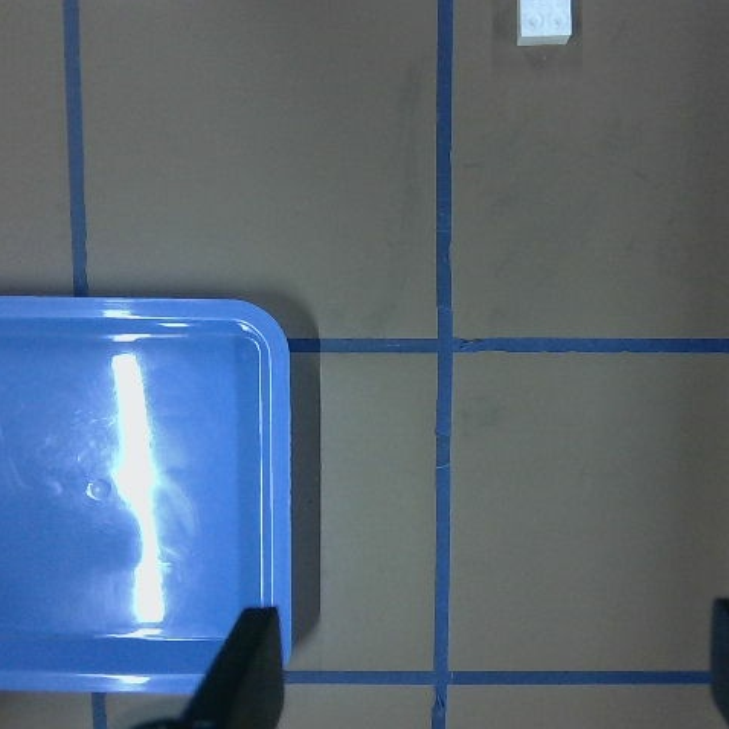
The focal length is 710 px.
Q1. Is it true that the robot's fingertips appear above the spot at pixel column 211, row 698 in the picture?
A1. Yes.

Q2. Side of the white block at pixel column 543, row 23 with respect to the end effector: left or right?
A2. Right.

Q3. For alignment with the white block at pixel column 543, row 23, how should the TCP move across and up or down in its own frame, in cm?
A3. Right 5.2 cm; up 23.7 cm.

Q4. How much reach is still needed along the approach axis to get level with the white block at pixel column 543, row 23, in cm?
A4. 31.0 cm.

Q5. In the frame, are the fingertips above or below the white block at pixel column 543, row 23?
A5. Below.

